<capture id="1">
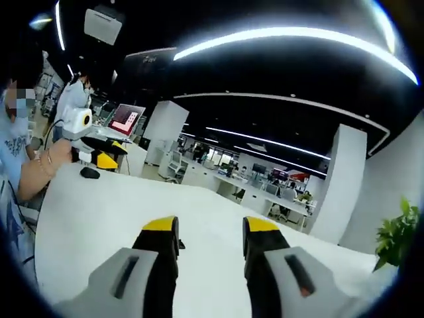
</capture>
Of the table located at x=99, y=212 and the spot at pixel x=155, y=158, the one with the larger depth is the spot at pixel x=155, y=158.
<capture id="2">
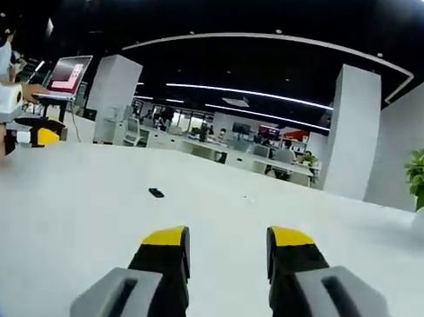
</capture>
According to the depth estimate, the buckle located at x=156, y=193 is 0.4 metres from the camera.
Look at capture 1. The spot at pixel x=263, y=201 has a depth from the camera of 2.1 metres.
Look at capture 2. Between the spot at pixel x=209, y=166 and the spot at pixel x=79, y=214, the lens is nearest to the spot at pixel x=79, y=214.
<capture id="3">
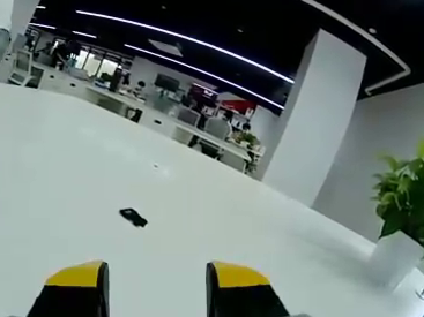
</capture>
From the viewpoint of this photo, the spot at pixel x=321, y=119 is 2.4 metres away.
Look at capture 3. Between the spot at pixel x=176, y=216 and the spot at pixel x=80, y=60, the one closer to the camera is the spot at pixel x=176, y=216.
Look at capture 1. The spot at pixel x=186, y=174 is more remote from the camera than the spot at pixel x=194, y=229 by 2.5 metres.
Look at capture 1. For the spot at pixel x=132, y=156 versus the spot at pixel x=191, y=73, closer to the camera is the spot at pixel x=132, y=156.
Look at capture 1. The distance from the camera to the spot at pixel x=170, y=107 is 4.4 metres.
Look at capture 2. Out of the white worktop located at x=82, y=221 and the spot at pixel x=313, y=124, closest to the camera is the white worktop located at x=82, y=221.
